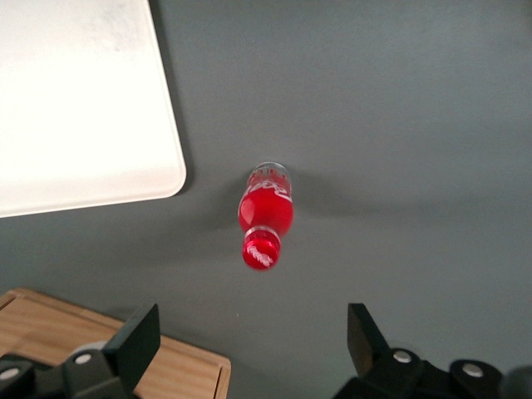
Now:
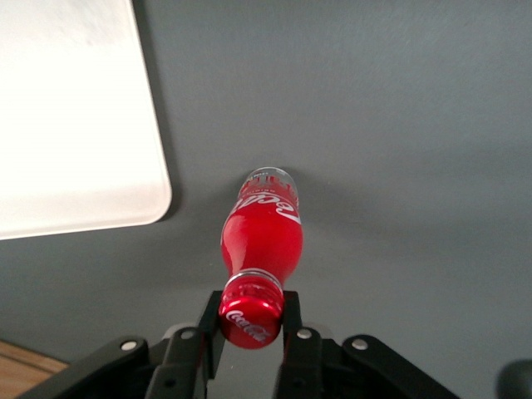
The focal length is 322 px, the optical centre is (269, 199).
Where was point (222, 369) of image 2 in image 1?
[229, 317]
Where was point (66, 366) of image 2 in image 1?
[101, 315]
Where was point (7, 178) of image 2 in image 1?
[50, 161]
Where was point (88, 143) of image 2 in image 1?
[117, 131]
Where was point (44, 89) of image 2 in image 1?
[80, 88]
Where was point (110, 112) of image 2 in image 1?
[134, 106]
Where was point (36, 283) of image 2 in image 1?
[75, 248]
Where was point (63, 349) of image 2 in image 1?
[98, 302]
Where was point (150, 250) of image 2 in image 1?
[169, 219]
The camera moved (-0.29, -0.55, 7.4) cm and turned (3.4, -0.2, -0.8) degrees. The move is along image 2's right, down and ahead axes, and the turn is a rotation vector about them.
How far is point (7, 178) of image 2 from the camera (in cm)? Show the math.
Match in image 1: (50, 161)
Lens distortion: small
Corrected for the turn = (50, 161) rotated by (-3.4, 0.2, 0.8) degrees = (53, 177)
Disparity in x = 53 - 7 = 46 px
Pixels from centre = 53 - 269 = -216 px
Depth = (focal length · move right - pixels from centre · move ahead) / disparity = (322 · (-0.29) - (-216) · 7.4) / 46 = (-93.38 - (-1598.4)) / 46 = 1505.02 / 46 = 32.7 cm
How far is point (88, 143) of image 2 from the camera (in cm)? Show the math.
Match in image 1: (117, 131)
Lens distortion: small
Corrected for the turn = (117, 131) rotated by (-3.4, 0.2, 0.8) degrees = (121, 149)
Disparity in x = 121 - 88 = 33 px
Pixels from centre = 121 - 269 = -148 px
Depth = (focal length · move right - pixels from centre · move ahead) / disparity = (322 · (-0.29) - (-148) · 7.4) / 33 = (-93.38 - (-1095.2)) / 33 = 1001.82 / 33 = 30.4 cm
